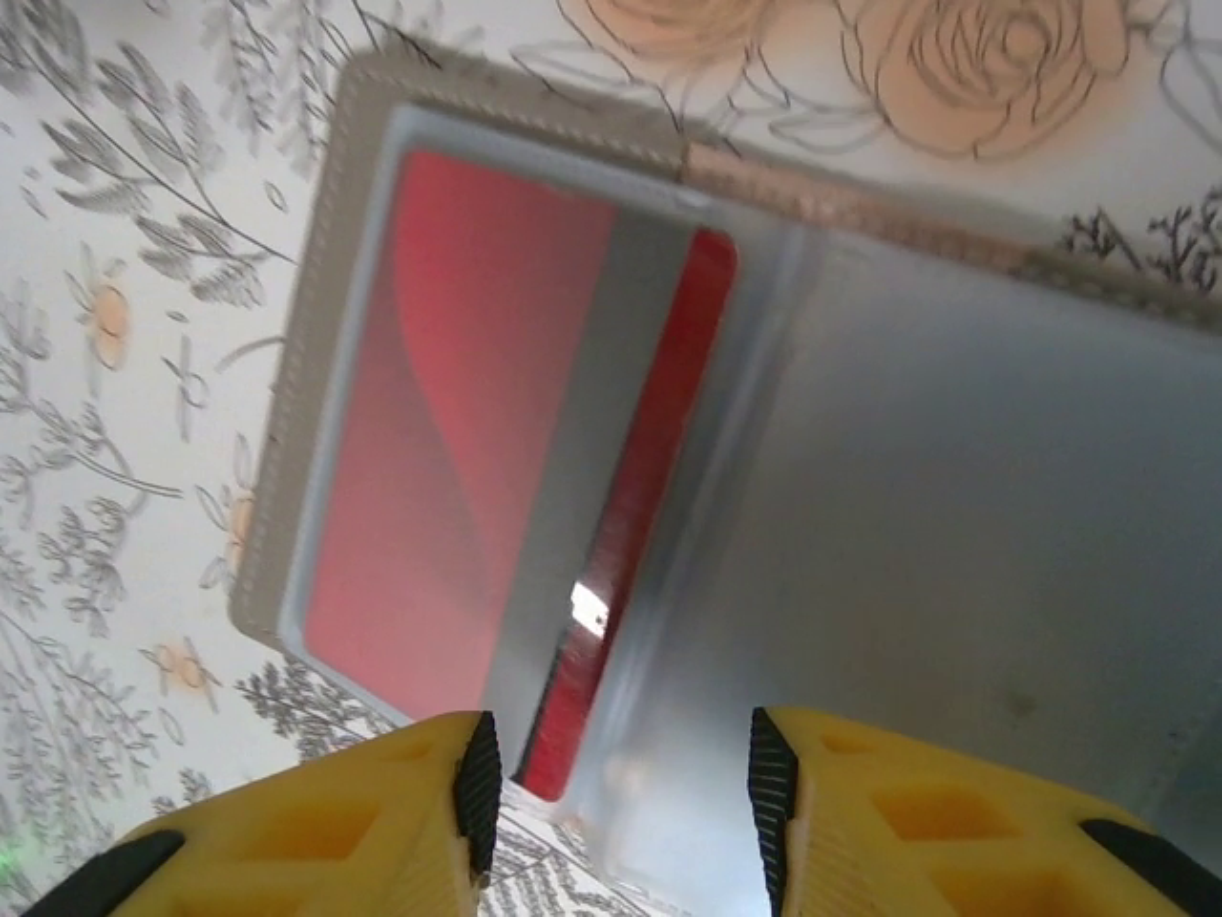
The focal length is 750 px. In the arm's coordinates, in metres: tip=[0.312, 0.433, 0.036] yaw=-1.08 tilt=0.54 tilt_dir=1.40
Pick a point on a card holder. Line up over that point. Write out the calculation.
Card holder: pixel (663, 434)
Going straight down, the gripper lands at: (663, 701)
Error right in the picture ≈ 0.001 m
Error up in the picture ≈ 0.038 m
Picture right, in the arm's axes = (cos(yaw), sin(yaw)) = (cos(-1.08), sin(-1.08)) = (0.471, -0.882)
Picture up, in the arm's axes = (-sin(yaw), cos(yaw)) = (0.882, 0.471)
Move = error right * picture right + error up * picture up = 0.001 * (0.471, -0.882) + 0.038 * (0.882, 0.471) = (0.034, 0.017) m
New position = tip + move = (0.312, 0.433) + (0.034, 0.017) = (0.346, 0.450) m
Distance to move = sqrt(0.034^2 + 0.017^2) = 0.038 m
Lined up to begin with (within 0.02 m)? 0.038 >= 0.02, so no
